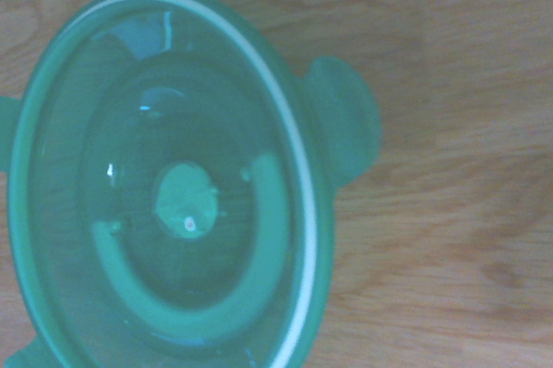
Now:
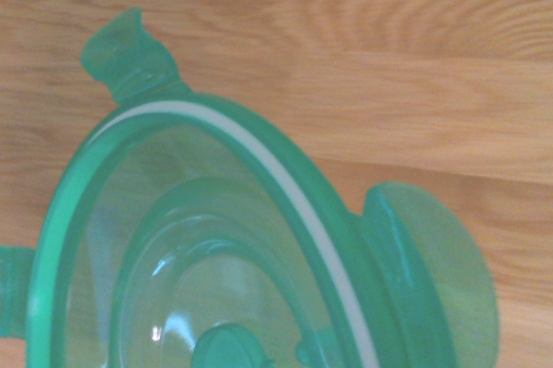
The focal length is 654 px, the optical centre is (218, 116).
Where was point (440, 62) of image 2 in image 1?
out of view
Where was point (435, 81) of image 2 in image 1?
out of view
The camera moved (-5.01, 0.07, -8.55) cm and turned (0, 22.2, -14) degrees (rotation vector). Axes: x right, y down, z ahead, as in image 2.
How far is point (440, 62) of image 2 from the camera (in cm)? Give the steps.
Same point in image 1: out of view, so can't triangulate
Depth by eye ≈ 27.0 cm
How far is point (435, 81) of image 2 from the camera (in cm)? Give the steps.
Same point in image 1: out of view, so can't triangulate
Depth by eye ≈ 27.0 cm
